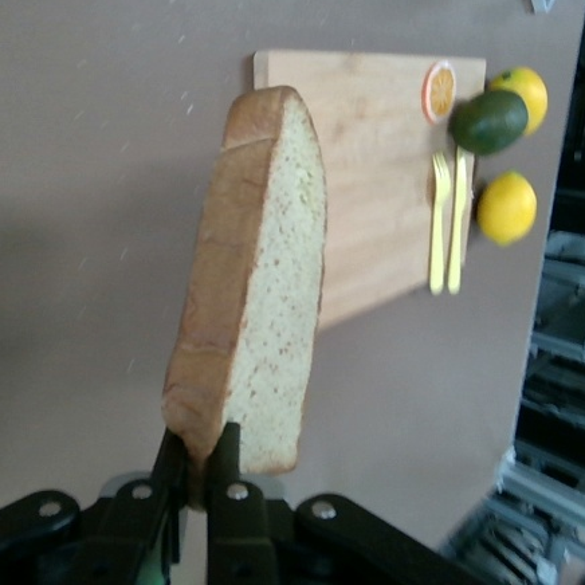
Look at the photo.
**Question:** What is the distance between the camera and the bread slice? Measure in inches.
**Answer:** 5.7 inches.

**Question:** Estimate the actual length of the bread slice. Measure in inches.
**Answer:** 4.0 inches.

